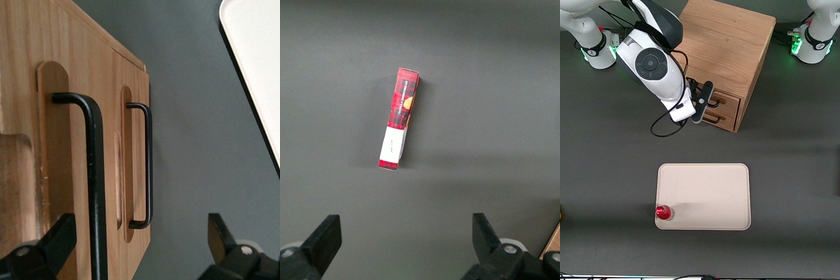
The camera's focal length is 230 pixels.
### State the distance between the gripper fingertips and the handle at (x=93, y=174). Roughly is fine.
4 centimetres

